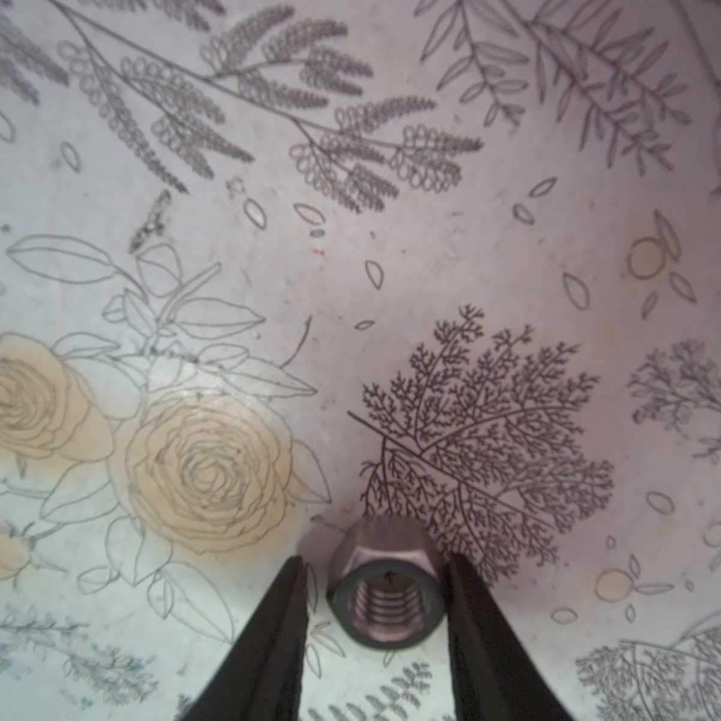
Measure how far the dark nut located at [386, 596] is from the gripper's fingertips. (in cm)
0.3 cm
